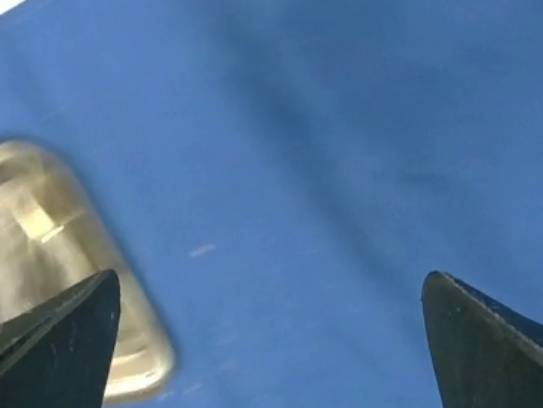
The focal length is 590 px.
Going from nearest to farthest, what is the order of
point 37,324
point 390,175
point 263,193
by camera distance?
point 37,324 → point 390,175 → point 263,193

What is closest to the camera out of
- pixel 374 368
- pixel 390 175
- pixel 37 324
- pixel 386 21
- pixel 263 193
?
pixel 37 324

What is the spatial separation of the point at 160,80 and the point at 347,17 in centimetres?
8.9

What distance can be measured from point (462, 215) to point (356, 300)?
6.8 cm

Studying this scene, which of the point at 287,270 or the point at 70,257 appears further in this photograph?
the point at 70,257

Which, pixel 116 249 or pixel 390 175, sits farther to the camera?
pixel 116 249

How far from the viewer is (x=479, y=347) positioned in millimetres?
107

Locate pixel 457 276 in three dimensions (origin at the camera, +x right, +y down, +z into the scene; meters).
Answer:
(0.086, 0.033, 0.267)

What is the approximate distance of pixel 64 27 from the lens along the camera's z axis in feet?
0.87

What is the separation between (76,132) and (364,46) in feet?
0.48

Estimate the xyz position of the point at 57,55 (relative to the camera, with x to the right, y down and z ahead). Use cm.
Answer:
(-10.0, -6.9, 27.3)

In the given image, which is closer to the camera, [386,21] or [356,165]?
[386,21]

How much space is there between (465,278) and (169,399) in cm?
19.3

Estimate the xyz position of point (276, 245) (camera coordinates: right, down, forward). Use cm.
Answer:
(0.3, 2.0, 28.7)

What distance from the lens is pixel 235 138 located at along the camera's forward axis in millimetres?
268

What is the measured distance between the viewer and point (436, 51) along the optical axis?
0.23 meters

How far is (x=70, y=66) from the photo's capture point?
0.27 m

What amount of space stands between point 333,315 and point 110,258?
0.12 m

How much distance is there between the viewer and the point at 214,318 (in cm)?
31.7

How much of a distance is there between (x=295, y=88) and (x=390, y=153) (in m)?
0.05

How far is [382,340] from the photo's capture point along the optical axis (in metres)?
0.29

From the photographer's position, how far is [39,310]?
0.371 ft

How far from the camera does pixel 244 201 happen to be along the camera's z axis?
28.0cm
